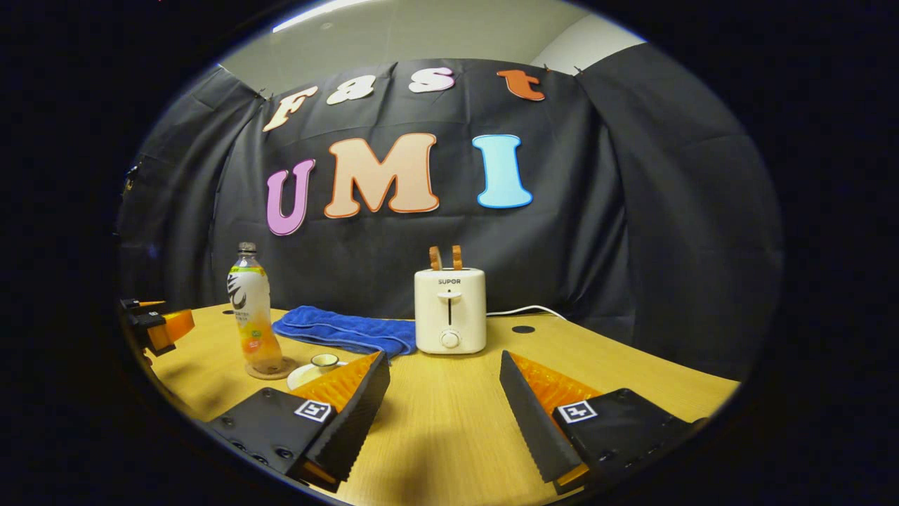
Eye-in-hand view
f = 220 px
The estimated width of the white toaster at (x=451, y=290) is 0.13 m.
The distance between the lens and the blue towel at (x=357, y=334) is 0.42 m.
